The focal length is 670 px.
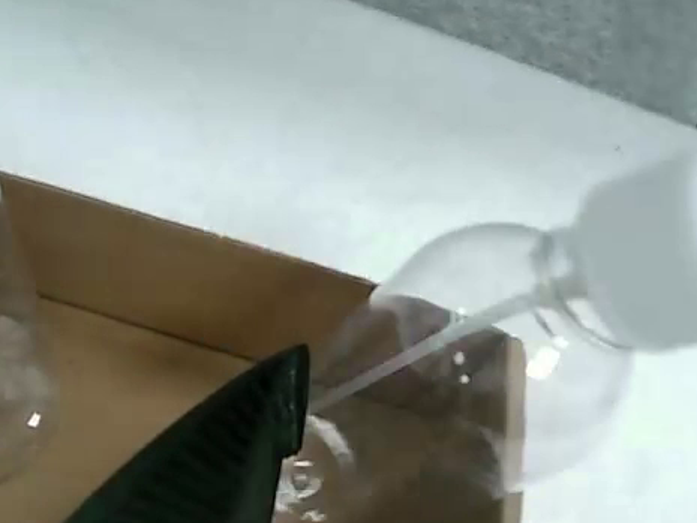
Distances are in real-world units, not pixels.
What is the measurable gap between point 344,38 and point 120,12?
95mm

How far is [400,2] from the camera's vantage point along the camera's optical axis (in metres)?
0.326

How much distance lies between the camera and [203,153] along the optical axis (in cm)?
24.9

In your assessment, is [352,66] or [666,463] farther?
[352,66]

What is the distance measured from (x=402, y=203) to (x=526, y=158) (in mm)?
64

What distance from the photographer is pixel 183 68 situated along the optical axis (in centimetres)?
27.5

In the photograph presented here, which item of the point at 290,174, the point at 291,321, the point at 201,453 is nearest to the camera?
the point at 201,453

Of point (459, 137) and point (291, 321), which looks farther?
point (459, 137)

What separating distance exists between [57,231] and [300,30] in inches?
6.72

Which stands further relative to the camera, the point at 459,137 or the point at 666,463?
the point at 459,137

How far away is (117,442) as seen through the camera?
0.177 meters

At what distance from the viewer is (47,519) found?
0.164m

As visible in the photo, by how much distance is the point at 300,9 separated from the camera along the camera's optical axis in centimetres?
31.2

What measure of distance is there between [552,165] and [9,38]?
0.221 metres

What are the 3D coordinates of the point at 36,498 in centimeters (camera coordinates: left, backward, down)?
(7.6, -16.6, 5.8)

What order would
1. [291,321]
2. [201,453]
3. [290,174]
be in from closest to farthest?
[201,453]
[291,321]
[290,174]

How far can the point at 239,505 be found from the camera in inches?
3.72

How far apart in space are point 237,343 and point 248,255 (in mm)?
42

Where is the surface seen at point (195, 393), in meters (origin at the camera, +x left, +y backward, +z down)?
(0.043, -0.189, 0.037)

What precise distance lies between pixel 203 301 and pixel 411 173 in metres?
0.114

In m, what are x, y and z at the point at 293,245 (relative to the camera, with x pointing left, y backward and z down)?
(0.019, -0.232, -0.006)

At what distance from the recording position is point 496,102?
30.0 cm

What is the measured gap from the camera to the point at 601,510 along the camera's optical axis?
191 mm
